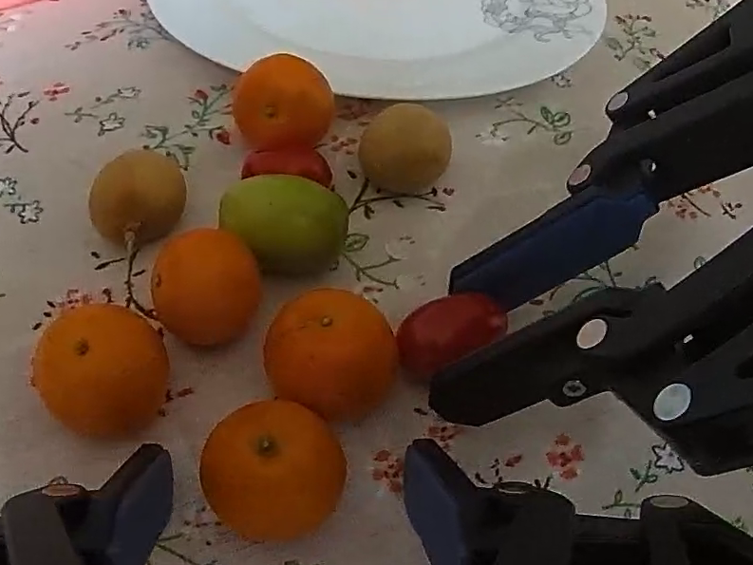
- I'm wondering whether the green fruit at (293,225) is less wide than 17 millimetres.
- no
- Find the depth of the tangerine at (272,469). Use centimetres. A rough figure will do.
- That's 15 centimetres.
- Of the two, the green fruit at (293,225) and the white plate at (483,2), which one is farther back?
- The white plate is further away.
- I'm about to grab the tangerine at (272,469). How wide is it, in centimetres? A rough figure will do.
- Just about 3 centimetres.
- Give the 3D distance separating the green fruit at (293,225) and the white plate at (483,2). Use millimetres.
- About 172 millimetres.
